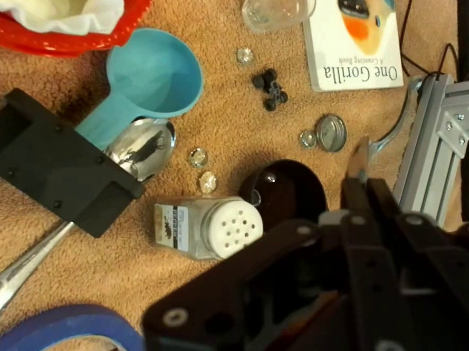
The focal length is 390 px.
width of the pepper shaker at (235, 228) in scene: 4.1 centimeters
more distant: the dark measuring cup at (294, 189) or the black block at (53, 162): the dark measuring cup
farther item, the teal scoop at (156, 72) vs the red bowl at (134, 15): the teal scoop
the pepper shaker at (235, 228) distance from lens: 25.2 centimeters
